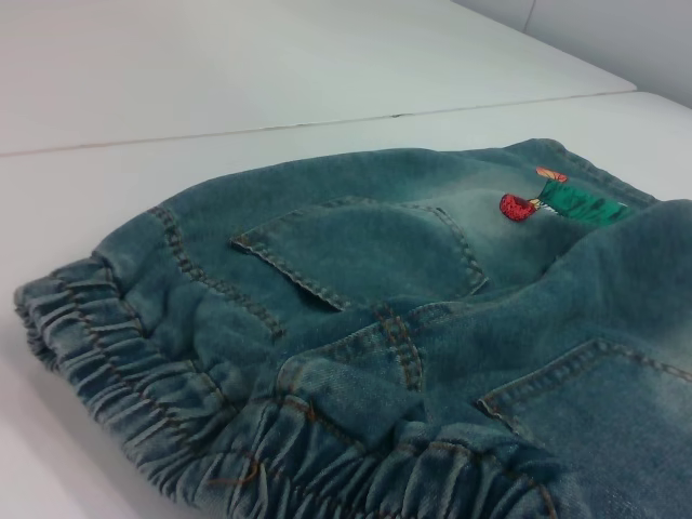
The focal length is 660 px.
### What's the length of the vector from the waist at pixel <163, 401> to the spot at pixel <280, 323>? A rough figure will do.
It comes to 0.08 m.

### What depth does the camera see the waist at pixel <163, 401> at? A rough figure will do.
The depth is 0.25 m.

### Is the camera more than 0.2 m away from the spot at pixel <264, 200>? Yes or no?
Yes.

### What's the depth of the spot at pixel <433, 359> in this frame? A rough figure will do.
Close to 0.31 m.

### Measured from the camera, is the spot at pixel <479, 494> farther than the spot at pixel <671, 484>? Yes or no?
No.

### Depth ordering question: the spot at pixel <648, 358> in front of the spot at pixel <280, 323> relative to the camera? Yes or no?
No.

